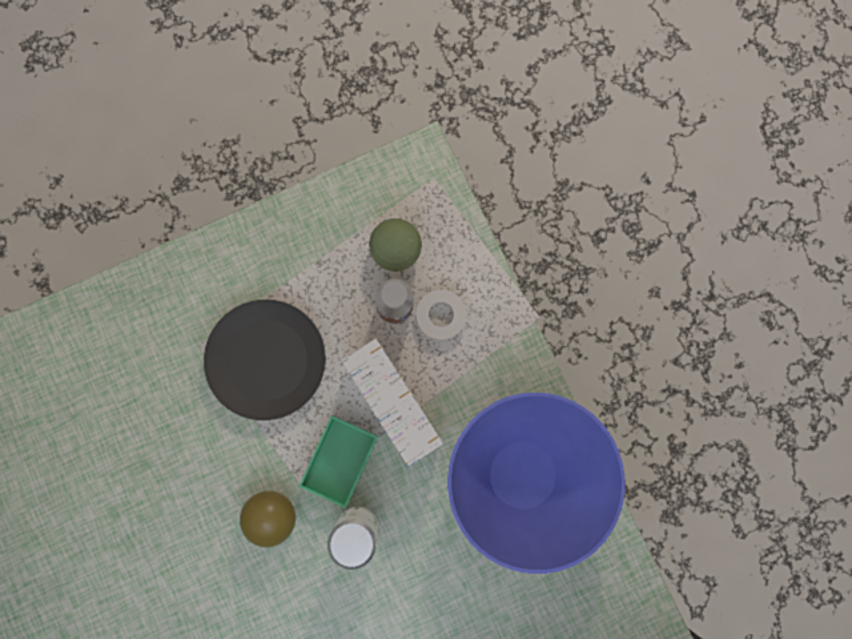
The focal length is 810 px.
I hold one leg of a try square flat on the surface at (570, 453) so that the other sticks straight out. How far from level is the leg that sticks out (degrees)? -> approximately 34°
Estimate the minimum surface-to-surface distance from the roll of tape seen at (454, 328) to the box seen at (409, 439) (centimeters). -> approximately 5.6 cm
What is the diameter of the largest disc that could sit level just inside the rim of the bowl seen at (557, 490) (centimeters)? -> approximately 19.4 cm
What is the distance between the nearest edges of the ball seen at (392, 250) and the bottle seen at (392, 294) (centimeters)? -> approximately 1.6 cm
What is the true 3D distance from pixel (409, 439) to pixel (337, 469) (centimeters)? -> approximately 13.6 cm
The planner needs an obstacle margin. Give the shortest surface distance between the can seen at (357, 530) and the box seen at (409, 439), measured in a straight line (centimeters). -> approximately 7.5 cm
